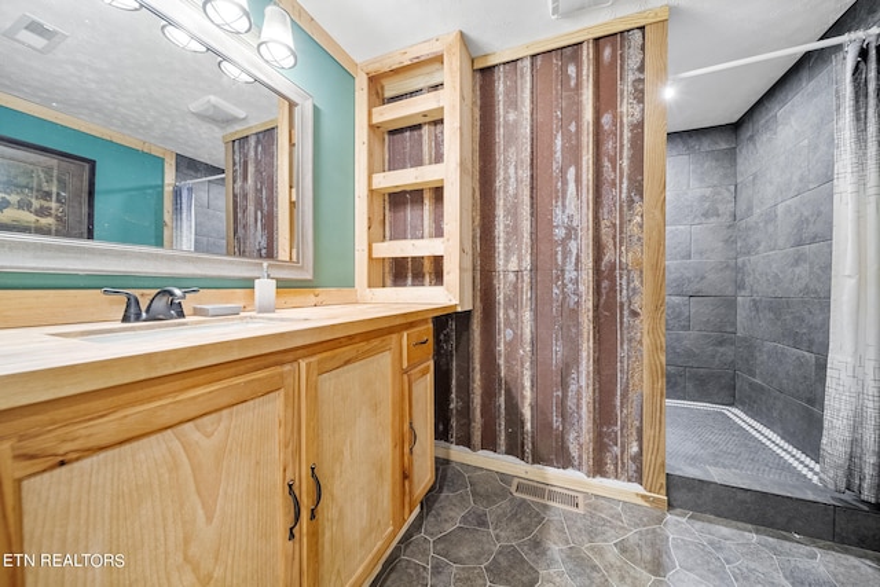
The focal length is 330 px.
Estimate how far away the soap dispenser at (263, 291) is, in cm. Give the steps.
Edge pixels: (265, 261), (265, 313)
Physical size ≈ 20.7 cm
Size in the image = 313 - 261 = 52 px
Depth = focal length * physical size / size in the image = 330 * 20.7 / 52 = 131.4 cm
